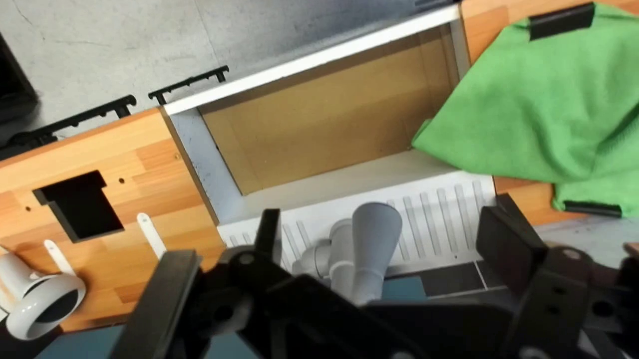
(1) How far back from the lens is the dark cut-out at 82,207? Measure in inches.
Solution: About 19.8 in.
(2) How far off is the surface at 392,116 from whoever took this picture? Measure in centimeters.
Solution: It's about 46.8 cm away.
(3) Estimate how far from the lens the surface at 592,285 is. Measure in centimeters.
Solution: It's 10.7 cm away.
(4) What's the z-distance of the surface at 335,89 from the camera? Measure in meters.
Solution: 0.464 m.
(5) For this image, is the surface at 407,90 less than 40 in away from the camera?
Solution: Yes.
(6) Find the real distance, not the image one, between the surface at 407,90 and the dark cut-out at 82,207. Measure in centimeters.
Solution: It's about 46.0 cm.
